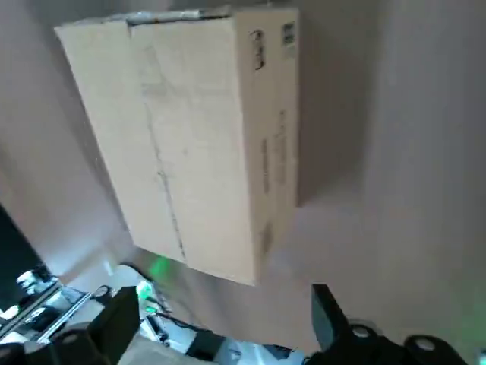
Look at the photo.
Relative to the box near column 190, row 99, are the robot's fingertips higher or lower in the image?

lower

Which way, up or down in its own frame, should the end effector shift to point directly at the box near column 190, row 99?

up

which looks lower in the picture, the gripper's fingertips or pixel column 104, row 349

pixel column 104, row 349

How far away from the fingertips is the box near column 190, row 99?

~0.213m

